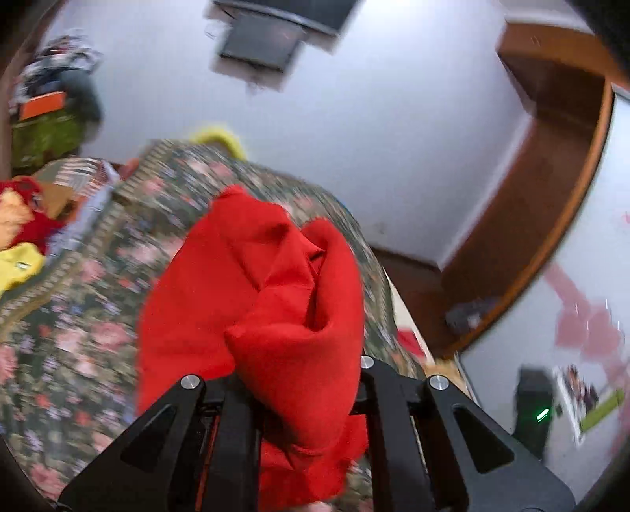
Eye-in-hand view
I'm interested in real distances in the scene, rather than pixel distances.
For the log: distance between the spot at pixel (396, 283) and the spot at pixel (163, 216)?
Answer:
165.8 centimetres
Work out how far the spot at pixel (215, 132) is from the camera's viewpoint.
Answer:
114.4 centimetres
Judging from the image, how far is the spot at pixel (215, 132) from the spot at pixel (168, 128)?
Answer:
29.9 centimetres
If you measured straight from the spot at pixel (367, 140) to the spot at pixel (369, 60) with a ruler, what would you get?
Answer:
51.8 centimetres
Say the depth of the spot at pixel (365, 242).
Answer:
74.8 centimetres
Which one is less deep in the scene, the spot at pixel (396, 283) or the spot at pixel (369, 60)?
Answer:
the spot at pixel (369, 60)
